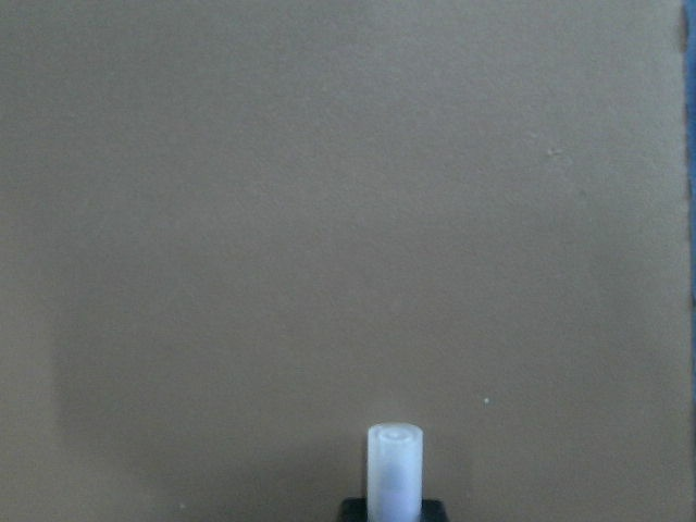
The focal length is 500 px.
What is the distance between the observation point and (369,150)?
0.487 ft

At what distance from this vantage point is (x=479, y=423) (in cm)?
15.4

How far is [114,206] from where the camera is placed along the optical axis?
14.7 centimetres

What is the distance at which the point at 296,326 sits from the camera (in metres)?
0.151

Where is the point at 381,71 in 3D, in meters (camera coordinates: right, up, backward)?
(0.009, 0.055, -0.147)

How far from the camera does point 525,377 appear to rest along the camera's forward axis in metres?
0.154

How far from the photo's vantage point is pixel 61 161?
0.479ft

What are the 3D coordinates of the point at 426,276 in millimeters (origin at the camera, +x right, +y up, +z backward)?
(23, -5, -151)

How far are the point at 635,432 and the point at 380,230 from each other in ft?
0.334

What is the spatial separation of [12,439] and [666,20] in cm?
23.2

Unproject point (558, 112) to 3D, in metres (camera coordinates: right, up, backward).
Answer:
(0.062, 0.044, -0.149)

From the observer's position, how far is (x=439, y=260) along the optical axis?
151 mm

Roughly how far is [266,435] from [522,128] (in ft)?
0.393

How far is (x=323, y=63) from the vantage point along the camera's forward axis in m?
0.147

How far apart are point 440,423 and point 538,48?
4.57 inches

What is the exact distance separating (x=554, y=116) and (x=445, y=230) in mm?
46

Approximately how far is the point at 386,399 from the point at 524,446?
0.045 m

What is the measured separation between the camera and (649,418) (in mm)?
156
